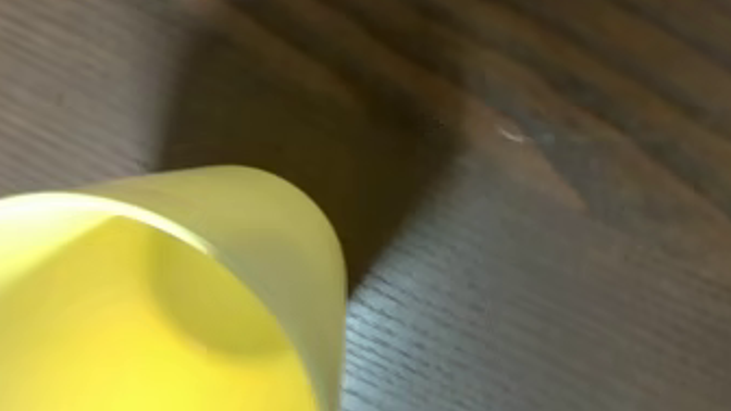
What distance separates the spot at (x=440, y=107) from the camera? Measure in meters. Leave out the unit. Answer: 0.176
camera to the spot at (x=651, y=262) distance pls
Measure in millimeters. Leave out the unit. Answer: 178
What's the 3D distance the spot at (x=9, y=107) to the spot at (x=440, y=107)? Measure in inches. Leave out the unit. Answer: 4.5
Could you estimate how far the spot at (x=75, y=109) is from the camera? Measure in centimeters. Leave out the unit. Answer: 18.7
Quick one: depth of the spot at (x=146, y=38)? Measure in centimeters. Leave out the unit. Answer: 18.0
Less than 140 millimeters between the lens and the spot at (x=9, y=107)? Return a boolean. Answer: False
